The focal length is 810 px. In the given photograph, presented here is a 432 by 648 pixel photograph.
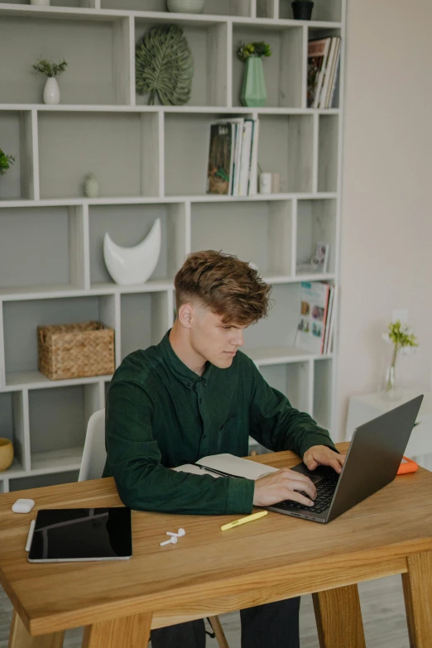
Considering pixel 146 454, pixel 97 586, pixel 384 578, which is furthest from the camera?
pixel 384 578

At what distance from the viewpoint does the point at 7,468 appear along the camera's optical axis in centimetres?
323

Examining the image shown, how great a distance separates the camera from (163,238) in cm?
358

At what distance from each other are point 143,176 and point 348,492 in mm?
2093

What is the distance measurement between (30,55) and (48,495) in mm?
2027

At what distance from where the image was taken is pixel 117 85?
10.9 feet

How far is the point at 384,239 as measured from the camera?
3738mm

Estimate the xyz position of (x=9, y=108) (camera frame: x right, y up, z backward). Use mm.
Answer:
(-752, 787, -2961)

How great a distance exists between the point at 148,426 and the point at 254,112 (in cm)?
188

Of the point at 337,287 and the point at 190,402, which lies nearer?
the point at 190,402

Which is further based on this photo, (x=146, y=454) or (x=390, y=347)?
(x=390, y=347)

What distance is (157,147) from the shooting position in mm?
3262

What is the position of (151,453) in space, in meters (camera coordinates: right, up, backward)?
(-0.15, -0.29, -1.86)

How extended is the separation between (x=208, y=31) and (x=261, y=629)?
8.18 ft

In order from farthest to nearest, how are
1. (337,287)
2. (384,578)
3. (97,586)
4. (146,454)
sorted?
(337,287) > (384,578) > (146,454) > (97,586)

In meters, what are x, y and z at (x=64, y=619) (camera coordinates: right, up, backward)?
(-0.25, -0.48, -1.32)

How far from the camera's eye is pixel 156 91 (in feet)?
11.0

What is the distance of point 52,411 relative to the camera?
353 cm

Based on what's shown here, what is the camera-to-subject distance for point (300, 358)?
3.68 m

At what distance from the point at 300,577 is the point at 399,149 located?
2.61 meters

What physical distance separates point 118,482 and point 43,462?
1697 millimetres

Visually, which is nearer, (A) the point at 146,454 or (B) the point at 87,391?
(A) the point at 146,454

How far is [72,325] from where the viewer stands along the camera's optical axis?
11.2 ft
